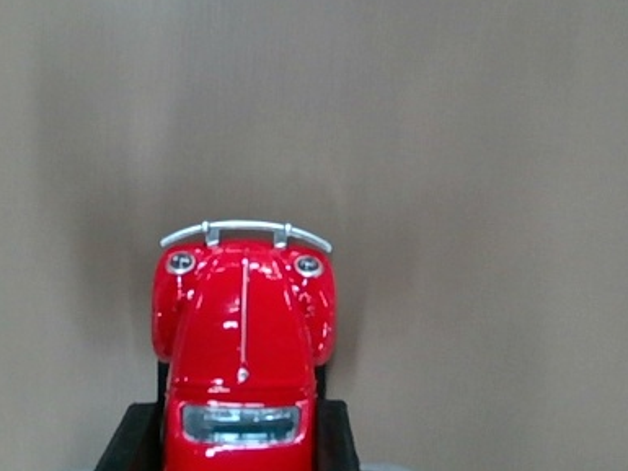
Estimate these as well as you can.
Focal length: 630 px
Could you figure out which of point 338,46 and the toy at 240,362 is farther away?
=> Point 338,46.
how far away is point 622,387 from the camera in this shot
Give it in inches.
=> 7.2 inches.
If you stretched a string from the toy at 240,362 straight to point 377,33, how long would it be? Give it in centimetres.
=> 8.9 centimetres.
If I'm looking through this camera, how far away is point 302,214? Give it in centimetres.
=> 16.5 centimetres.
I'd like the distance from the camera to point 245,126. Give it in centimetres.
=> 16.0 centimetres.
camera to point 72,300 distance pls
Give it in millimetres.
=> 163 millimetres.
